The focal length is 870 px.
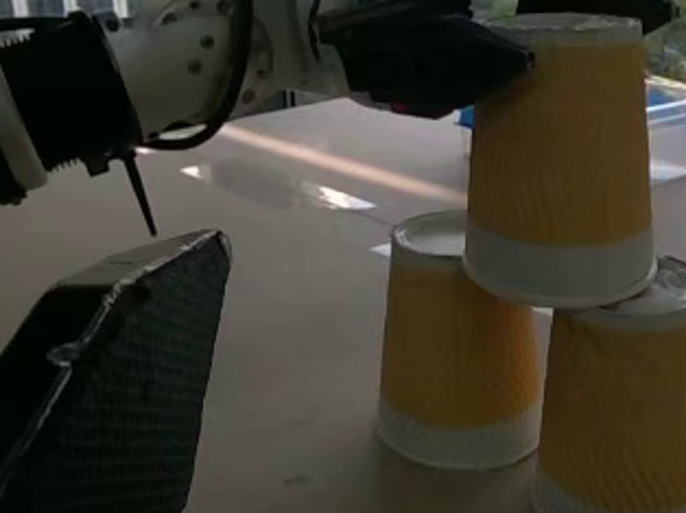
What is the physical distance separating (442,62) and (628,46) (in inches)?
2.43

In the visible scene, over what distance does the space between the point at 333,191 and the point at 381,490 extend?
1.261 ft

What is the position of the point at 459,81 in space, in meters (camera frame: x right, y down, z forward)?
(0.039, -0.058, 0.285)

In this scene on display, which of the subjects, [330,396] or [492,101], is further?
[330,396]

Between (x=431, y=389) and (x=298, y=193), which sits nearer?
(x=431, y=389)

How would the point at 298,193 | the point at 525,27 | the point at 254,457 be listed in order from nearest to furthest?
1. the point at 525,27
2. the point at 254,457
3. the point at 298,193

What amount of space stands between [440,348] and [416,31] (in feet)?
0.392

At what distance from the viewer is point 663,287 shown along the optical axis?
0.279m

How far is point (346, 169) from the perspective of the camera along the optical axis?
74.1 cm

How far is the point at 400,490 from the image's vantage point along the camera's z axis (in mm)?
329

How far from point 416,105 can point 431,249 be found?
0.055 m

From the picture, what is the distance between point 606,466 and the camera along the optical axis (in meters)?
0.275

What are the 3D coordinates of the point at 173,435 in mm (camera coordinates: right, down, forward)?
(-16, 17, 89)

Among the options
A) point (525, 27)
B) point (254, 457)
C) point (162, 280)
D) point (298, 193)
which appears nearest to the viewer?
point (162, 280)

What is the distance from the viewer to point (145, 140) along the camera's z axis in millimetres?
385

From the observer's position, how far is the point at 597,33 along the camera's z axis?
0.839 feet

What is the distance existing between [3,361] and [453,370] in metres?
0.271

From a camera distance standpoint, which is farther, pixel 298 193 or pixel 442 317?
pixel 298 193

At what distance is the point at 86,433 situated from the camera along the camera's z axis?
0.072 metres

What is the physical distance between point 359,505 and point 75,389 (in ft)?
0.872

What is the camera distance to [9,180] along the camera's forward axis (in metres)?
0.353

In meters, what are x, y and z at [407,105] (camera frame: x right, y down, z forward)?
(0.023, -0.055, 0.312)

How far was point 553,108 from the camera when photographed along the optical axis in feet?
0.858
